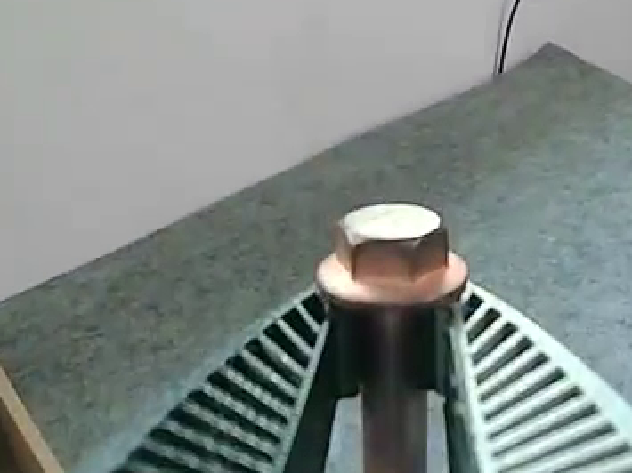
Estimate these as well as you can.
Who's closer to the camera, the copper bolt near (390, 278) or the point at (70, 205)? The copper bolt near (390, 278).
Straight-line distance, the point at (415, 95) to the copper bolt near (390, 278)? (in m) Around 0.511 m.
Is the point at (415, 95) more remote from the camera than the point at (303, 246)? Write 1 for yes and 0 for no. 1
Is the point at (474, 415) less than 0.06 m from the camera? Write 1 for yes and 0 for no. 0
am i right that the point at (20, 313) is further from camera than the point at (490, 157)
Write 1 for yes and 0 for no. 0
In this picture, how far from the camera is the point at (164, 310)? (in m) Around 0.460 m.
